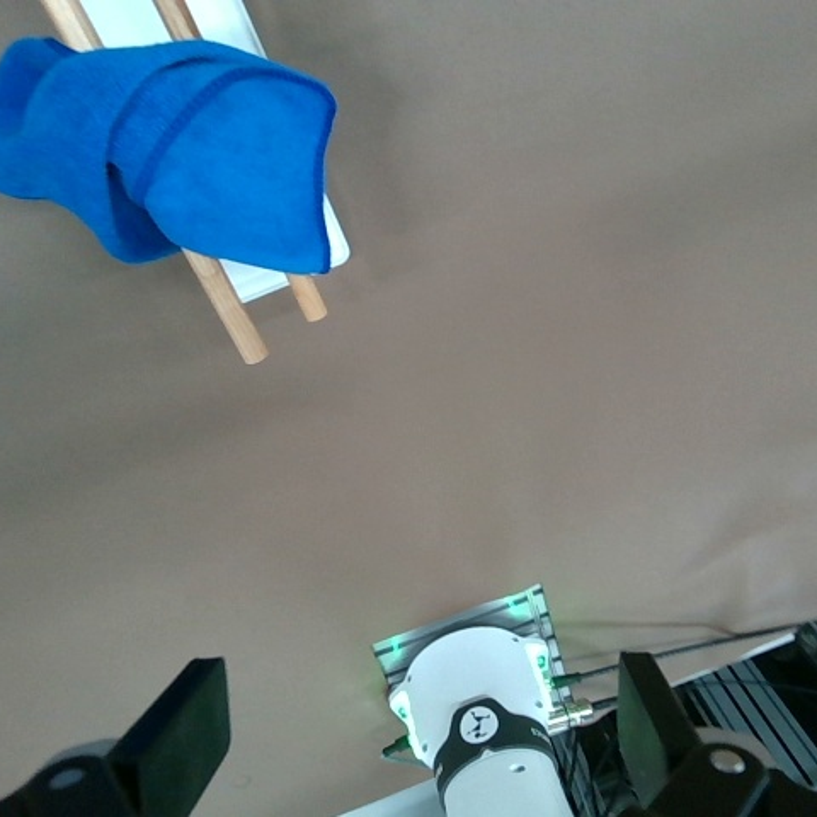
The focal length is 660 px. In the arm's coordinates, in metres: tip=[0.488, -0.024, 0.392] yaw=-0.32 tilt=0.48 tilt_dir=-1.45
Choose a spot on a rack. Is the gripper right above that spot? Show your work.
Rack: at (225, 303)
Spot straight below the gripper: (340, 250)
Error right in the picture ≈ -0.070 m
Error up in the picture ≈ 0.008 m (as if seen from straight overhead; perspective puts the point's pixel below the landing spot)
Picture right, in the arm's axes = (cos(yaw), sin(yaw)) = (cos(-0.32), sin(-0.32)) = (0.949, -0.315)
Picture up, in the arm's axes = (-sin(yaw), cos(yaw)) = (0.315, 0.949)
Move = error right × picture right + error up × picture up = -0.070 × (0.949, -0.315) + 0.008 × (0.315, 0.949) = (-0.064, 0.030) m
New position = tip + move = (0.488, -0.024) + (-0.064, 0.030) = (0.424, 0.006) m
Distance to move = √((-0.064)² + 0.030²) = 0.071 m
Lined up (within 0.02 m)? 0.071 ≥ 0.02, so no
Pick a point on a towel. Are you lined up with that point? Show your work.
Towel: at (157, 143)
Spot straight below the gripper: (340, 250)
Error right in the picture ≈ -0.084 m
Error up in the picture ≈ 0.098 m
Picture right, in the arm's axes = (cos(yaw), sin(yaw)) = (cos(-0.32), sin(-0.32)) = (0.949, -0.315)
Picture up, in the arm's axes = (-sin(yaw), cos(yaw)) = (0.315, 0.949)
Move = error right × picture right + error up × picture up = -0.084 × (0.949, -0.315) + 0.098 × (0.315, 0.949) = (-0.049, 0.119) m
New position = tip + move = (0.488, -0.024) + (-0.049, 0.119) = (0.439, 0.095) m
Distance to move = √((-0.049)² + 0.119²) = 0.129 m
Lined up (within 0.02 m)? 0.129 ≥ 0.02, so no
